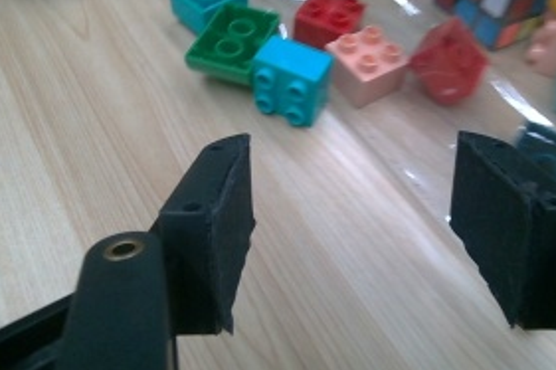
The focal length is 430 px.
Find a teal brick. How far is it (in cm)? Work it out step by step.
Pixel: (291, 64)
Opposite edges: (278, 113), (303, 44)
Apparent size = √((303 - 278)² + (113 - 44)²) = 73 px
Real size ≈ 3.4 cm
Distance from the camera = focal length · real size / apparent size = 430 · 3.4 / 73 = 20.0 cm
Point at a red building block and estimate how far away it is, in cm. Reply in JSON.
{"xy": [448, 62], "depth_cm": 21.8}
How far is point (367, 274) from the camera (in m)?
0.168
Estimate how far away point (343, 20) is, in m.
0.228
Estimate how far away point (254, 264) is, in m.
0.166
